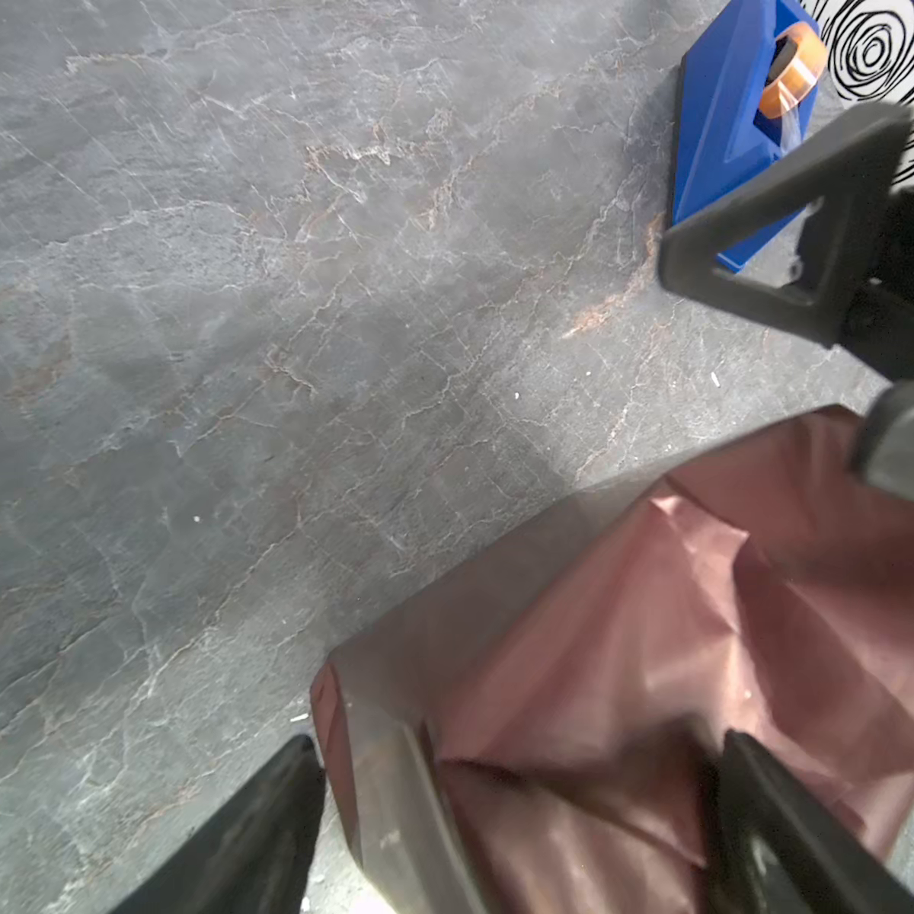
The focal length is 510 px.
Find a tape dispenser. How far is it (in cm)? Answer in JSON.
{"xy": [728, 134], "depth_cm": 29.6}
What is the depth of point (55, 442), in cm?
15.9
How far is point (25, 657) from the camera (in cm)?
14.6
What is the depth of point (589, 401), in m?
0.27
